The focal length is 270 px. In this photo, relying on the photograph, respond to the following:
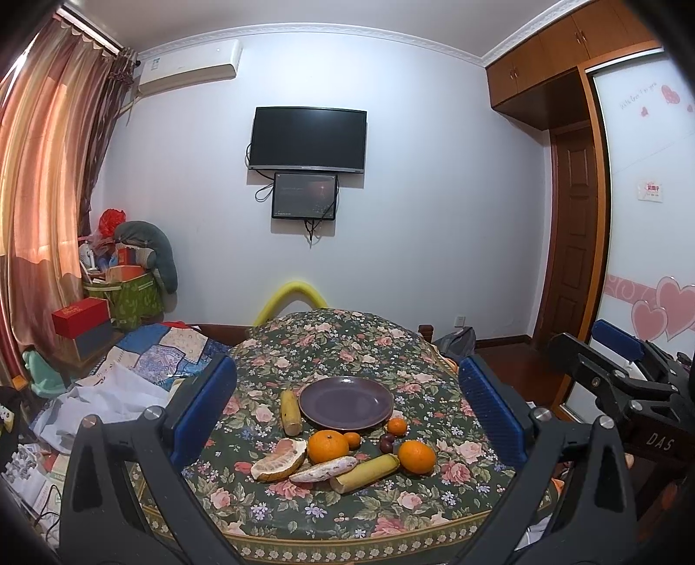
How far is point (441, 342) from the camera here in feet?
5.62

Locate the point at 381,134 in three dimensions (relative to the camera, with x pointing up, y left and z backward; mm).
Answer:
(989, -223, -1615)

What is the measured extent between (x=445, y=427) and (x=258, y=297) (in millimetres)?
1524

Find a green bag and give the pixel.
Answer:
[130,295]

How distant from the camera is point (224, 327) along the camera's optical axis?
111.1cm

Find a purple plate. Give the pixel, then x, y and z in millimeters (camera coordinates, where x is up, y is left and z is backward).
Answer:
[346, 402], at (-260, 3, -530)

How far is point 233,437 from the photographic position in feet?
1.20

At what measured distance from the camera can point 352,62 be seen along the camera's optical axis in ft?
4.80

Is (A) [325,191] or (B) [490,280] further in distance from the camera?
(B) [490,280]

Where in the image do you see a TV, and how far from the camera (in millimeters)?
(309, 139), 1498 millimeters

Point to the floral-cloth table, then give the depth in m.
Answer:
[348,347], 0.806 m

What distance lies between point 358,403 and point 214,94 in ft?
6.72

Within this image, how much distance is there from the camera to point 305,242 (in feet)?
5.60

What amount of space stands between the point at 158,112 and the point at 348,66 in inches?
57.62

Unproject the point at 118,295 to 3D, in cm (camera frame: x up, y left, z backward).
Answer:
(-9.1, 136.6, -114.9)

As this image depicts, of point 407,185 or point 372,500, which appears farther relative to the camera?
point 407,185

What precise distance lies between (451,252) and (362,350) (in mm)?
1337

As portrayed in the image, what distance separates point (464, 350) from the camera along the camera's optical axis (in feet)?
5.39

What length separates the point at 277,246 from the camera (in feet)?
5.54

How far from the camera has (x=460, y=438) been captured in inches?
16.77

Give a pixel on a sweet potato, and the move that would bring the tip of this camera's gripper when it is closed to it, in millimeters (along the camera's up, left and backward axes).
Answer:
(324,470), offset (-223, 32, -166)
